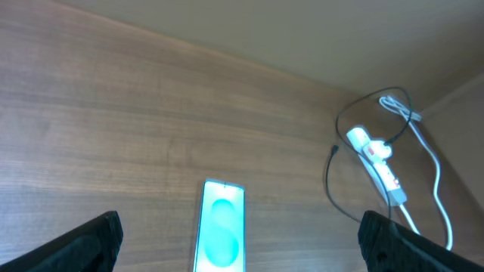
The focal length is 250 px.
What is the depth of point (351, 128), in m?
0.675
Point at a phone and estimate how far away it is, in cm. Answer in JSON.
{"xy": [221, 237], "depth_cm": 34.1}
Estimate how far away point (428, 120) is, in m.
0.916
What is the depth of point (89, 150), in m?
0.334
